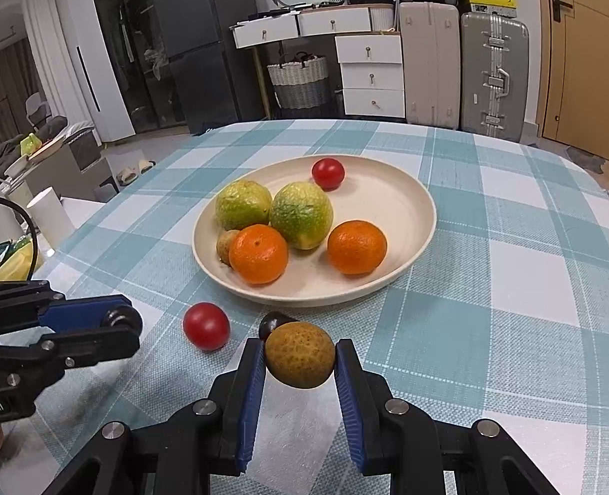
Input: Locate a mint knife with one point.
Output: Not in frame.
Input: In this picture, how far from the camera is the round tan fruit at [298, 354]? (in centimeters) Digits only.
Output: 10.8
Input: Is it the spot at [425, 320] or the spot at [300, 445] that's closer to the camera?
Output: spot at [300, 445]
